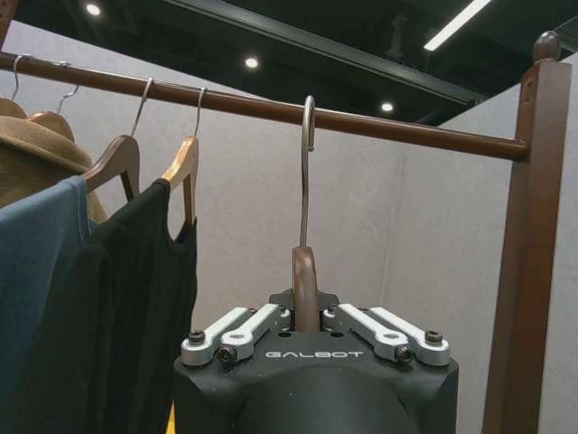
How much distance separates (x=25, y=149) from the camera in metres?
0.391

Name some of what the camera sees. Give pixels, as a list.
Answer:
- wooden hanger (305, 277)
- hook (307, 135)
- rail (406, 131)

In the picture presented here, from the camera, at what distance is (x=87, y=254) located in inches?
7.95

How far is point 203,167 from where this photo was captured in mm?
2034

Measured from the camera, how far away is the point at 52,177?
42.8 centimetres

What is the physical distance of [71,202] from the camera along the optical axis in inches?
12.02

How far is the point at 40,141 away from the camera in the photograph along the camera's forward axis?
15.98 inches

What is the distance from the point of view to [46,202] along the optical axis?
0.892 feet

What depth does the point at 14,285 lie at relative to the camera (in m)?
0.250

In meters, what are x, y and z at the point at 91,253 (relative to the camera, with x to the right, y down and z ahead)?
(-0.112, 0.020, 0.204)
